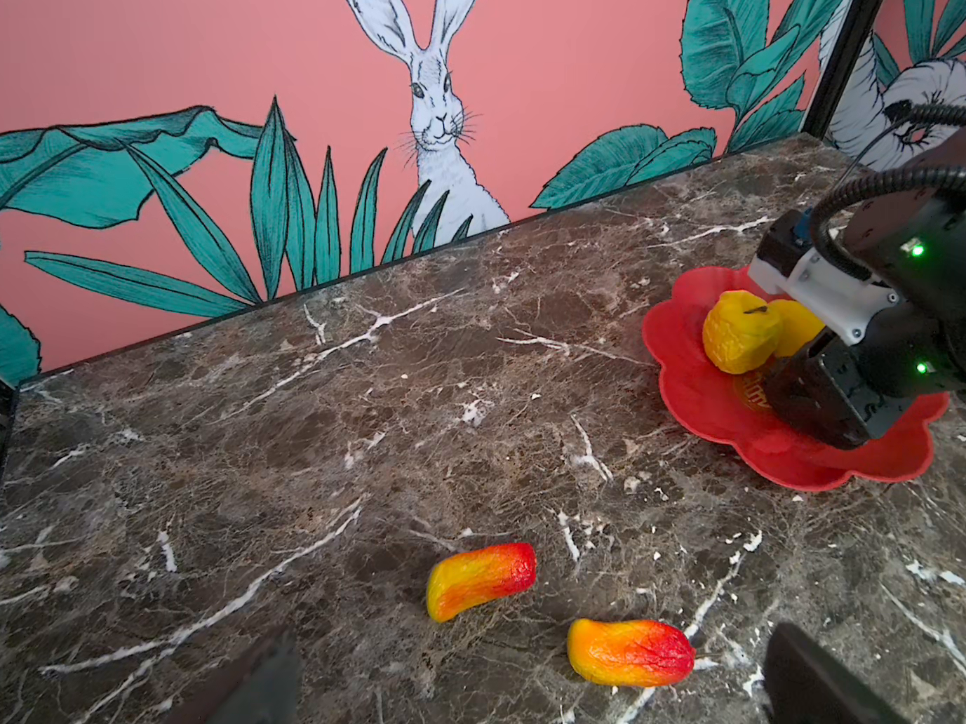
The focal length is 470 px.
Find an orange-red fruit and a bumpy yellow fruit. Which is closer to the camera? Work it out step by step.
Orange-red fruit: pixel (489, 574), depth ~ 33.1 cm
Bumpy yellow fruit: pixel (741, 328), depth ~ 42.7 cm
Depths: 33.1 < 42.7
Closer to the camera: orange-red fruit
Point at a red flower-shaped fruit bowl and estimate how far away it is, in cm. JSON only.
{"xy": [718, 404], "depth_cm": 43.2}
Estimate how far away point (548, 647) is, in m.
0.332
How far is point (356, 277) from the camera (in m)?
0.587
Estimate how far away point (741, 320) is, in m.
0.429
